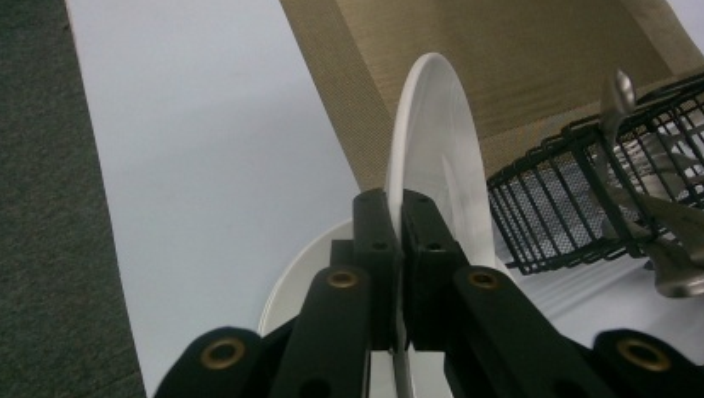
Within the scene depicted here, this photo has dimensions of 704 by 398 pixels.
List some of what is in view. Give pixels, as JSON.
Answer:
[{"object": "held plate", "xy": [436, 136]}]

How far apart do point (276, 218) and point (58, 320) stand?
85.5 cm

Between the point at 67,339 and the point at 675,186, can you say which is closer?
the point at 675,186

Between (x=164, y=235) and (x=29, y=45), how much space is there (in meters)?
1.172

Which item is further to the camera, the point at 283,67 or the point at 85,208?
the point at 85,208

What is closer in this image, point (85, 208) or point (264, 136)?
point (264, 136)

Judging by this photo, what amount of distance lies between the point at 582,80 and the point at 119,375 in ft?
3.353

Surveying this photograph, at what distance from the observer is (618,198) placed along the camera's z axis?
0.206 m

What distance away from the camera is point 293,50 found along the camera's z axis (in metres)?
0.346

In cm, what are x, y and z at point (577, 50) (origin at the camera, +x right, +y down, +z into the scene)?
(25.4, -16.8, 40.9)

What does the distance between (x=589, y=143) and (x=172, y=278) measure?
284 millimetres

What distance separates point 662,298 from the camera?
330mm

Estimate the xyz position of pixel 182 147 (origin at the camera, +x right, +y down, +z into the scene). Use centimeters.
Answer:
(-13.8, -4.2, 30.0)

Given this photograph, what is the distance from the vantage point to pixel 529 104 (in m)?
0.374

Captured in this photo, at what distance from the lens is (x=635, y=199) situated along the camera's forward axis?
0.180m

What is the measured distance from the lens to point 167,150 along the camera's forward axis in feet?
0.975

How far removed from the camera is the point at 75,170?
0.942 meters

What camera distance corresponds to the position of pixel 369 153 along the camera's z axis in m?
0.325
